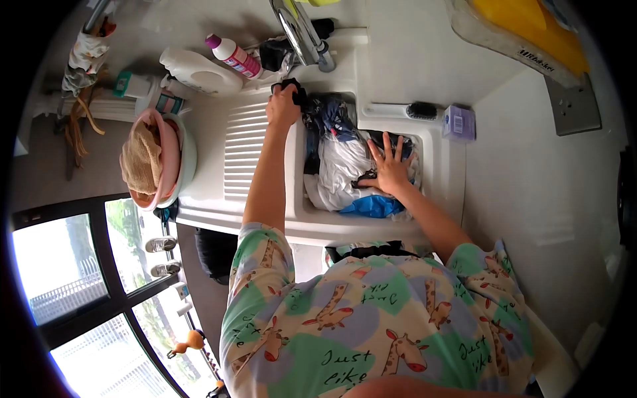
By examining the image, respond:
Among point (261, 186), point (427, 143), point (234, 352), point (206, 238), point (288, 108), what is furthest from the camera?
point (206, 238)

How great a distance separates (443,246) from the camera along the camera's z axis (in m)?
0.371

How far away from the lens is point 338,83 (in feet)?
1.674

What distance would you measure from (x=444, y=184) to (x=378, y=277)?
32.8 cm

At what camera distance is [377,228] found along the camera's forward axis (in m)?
0.533

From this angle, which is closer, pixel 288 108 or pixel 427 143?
pixel 288 108

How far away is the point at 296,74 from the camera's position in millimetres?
516

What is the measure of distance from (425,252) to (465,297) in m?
0.261

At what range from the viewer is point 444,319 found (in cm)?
17.5

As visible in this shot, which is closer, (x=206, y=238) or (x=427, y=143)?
(x=427, y=143)

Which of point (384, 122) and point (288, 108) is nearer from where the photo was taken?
point (288, 108)

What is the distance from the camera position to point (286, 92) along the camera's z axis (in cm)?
44.0

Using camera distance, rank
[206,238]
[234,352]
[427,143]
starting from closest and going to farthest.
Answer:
1. [234,352]
2. [427,143]
3. [206,238]

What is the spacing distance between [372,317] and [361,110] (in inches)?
17.75

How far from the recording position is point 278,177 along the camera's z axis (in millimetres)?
402

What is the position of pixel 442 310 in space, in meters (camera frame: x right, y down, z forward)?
(0.143, 0.135, 0.188)

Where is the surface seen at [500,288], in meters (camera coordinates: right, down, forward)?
(0.249, 0.127, 0.184)

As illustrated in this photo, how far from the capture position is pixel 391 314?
204 mm

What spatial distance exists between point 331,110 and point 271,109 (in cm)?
19.0

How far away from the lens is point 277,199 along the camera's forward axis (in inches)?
15.39

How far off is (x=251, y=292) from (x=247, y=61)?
1.842 feet

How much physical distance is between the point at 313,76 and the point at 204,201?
0.556 meters

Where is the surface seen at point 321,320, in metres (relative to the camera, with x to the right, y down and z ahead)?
(-0.002, 0.147, 0.214)
